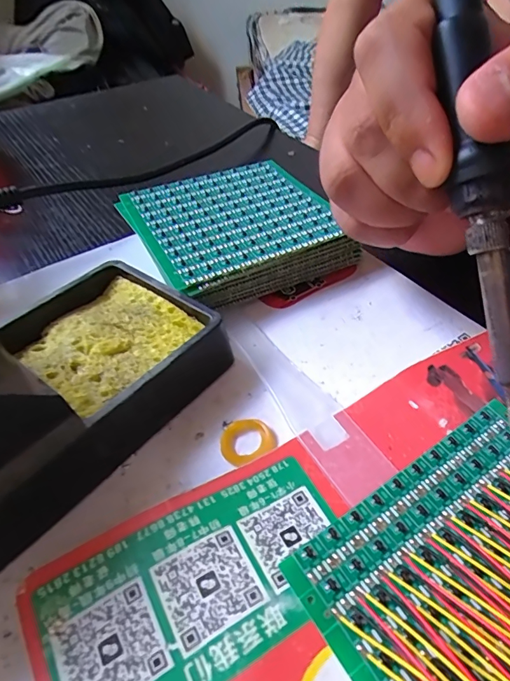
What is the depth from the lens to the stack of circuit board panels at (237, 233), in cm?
24.0
